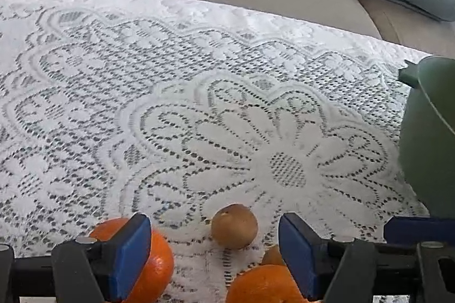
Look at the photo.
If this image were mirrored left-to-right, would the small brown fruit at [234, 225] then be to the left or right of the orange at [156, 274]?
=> left
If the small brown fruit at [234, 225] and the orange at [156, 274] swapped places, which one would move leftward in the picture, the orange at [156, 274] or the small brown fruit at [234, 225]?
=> the small brown fruit
